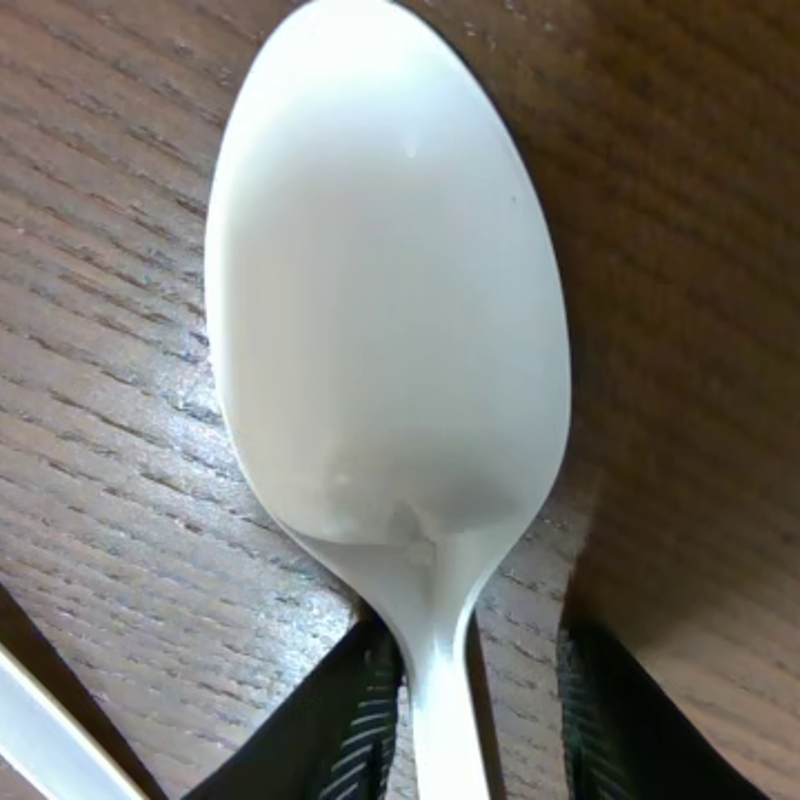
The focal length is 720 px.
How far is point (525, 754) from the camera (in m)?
0.10
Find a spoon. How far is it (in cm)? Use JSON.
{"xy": [387, 330], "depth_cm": 7.6}
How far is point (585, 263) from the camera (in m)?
0.08
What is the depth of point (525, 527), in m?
0.09
